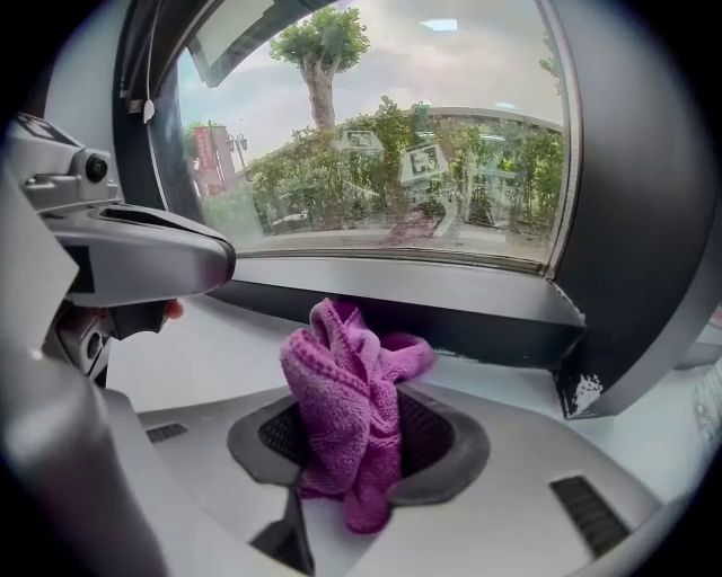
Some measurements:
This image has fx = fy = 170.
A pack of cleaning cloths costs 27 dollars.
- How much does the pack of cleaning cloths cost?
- The pack costs 27 dollars.
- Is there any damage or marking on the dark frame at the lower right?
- Yes, there is a rough white patch that looks like chipped or worn paint.
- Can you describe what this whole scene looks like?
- A wide, curved camera view shows a purple cloth held between dark gripper jaws, close to a window with a dark frame. Outside are green bushes, a tree and a cloudy sky, with some indoor lights reflected in the glass. Grey mechanical parts fill the left side of the view.
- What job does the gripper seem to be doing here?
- It seems to be holding a cloth near a window, perhaps to wipe it.
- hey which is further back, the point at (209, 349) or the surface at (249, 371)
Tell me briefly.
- The point at (209, 349) is further.
